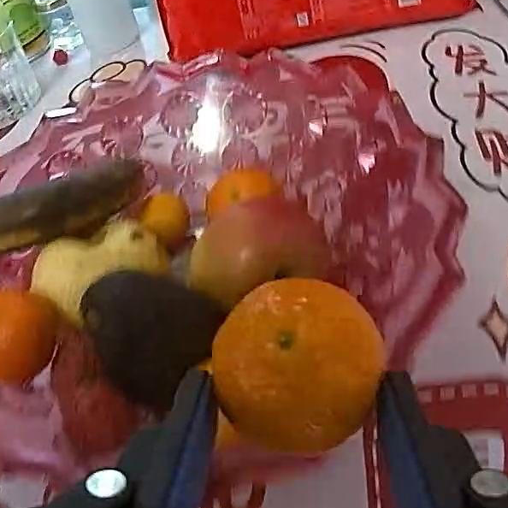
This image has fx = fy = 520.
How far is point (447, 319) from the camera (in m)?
0.27
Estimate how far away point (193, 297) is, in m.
0.21
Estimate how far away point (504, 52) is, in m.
0.42
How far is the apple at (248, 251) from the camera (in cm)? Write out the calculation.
Physical span ~ 6.4 cm
Endpoints: (189, 271), (320, 227)
Span in the image = sqrt((320 - 189)**2 + (271 - 227)**2) = 138 px
Depth = focal length * physical span / span in the image = 520 * 6.4 / 138 = 24.1 cm
